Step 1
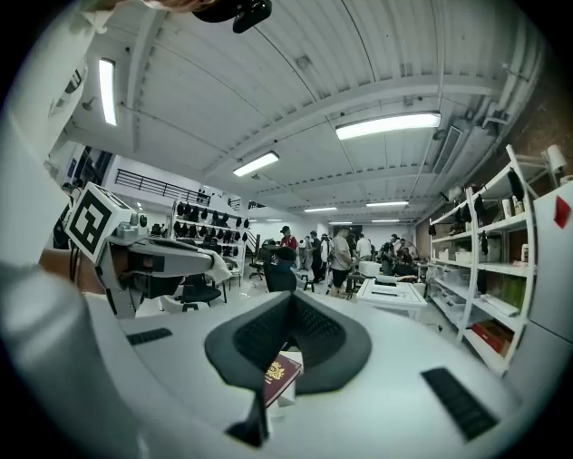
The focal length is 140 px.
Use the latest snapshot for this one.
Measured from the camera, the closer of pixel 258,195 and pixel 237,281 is pixel 237,281.
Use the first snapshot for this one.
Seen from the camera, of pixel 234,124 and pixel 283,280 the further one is pixel 234,124.
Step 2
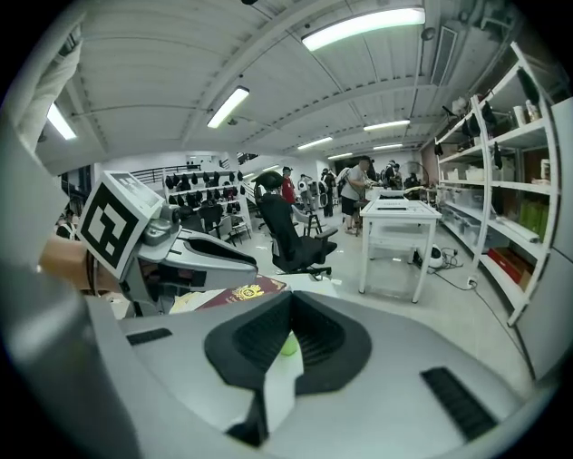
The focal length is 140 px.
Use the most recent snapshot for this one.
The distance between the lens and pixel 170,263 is 0.10 m.
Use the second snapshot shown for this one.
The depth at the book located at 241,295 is 0.35 m.
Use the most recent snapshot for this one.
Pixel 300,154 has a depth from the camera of 4.63 m.
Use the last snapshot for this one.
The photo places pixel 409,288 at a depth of 1.04 m.
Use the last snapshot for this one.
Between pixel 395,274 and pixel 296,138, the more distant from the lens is pixel 296,138.
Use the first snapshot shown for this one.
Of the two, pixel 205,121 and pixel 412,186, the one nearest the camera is pixel 205,121.
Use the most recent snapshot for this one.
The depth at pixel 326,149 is 4.60 m.
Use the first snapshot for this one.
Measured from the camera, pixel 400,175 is 2.18 m away.
